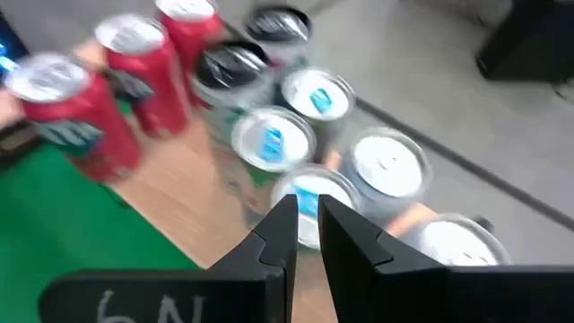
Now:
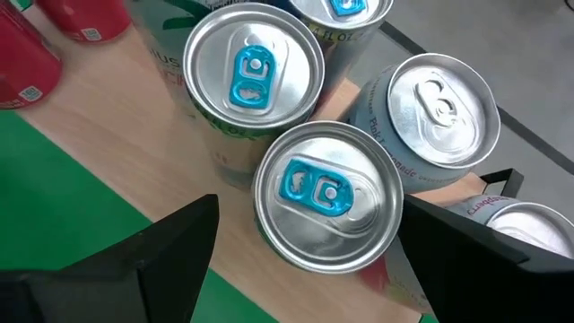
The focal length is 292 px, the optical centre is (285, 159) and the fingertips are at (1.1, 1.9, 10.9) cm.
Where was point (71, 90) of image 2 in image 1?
[147, 170]
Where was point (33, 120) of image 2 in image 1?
[120, 191]
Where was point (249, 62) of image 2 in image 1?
[270, 137]
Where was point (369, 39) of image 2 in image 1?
[343, 125]
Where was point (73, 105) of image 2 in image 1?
[148, 180]
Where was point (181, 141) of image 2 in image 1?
[217, 203]
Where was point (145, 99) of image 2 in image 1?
[195, 174]
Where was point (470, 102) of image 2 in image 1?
[408, 156]
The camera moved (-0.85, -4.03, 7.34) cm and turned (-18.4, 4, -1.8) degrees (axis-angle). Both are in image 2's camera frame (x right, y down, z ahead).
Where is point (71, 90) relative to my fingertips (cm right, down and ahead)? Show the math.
In image 1: (147, 170)
Lens distortion: small
Without the rotation = (147, 170) rotated by (18.4, -4, 1.8) degrees = (115, 67)
Shift in x = 115 - 71 = 44 px
Pixels from centre = 115 - 285 = -170 px
Depth = (focal length * move right - pixels from centre * move ahead) / shift = (292 * (-0.85) - (-170) * 7.34) / 44 = (-248.2 - (-1247.8)) / 44 = 999.6 / 44 = 22.7 cm
Right of the camera ~ -16.9 cm
Down from the camera ~ -5.5 cm
From the fingertips = (right, down, depth) - fingertips = (-16.9, -5.5, 22.7) - (1.1, 1.9, 10.9) = (-18.0, -7.4, 11.8) cm
Between the fingers? no
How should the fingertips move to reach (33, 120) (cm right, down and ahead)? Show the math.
In image 1: (120, 191)
Lens distortion: small
Without the rotation = (120, 191) rotated by (18.4, -4, 1.8) degrees = (89, 89)
Shift in x = 89 - 33 = 56 px
Pixels from centre = 89 - 285 = -196 px
Depth = (focal length * move right - pixels from centre * move ahead) / shift = (292 * (-0.85) - (-196) * 7.34) / 56 = (-248.2 - (-1438.64)) / 56 = 1190.44 / 56 = 21.3 cm
Right of the camera ~ -18.7 cm
Down from the camera ~ -2.9 cm
From the fingertips = (right, down, depth) - fingertips = (-18.7, -2.9, 21.3) - (1.1, 1.9, 10.9) = (-19.8, -4.8, 10.4) cm
Between the fingers? no
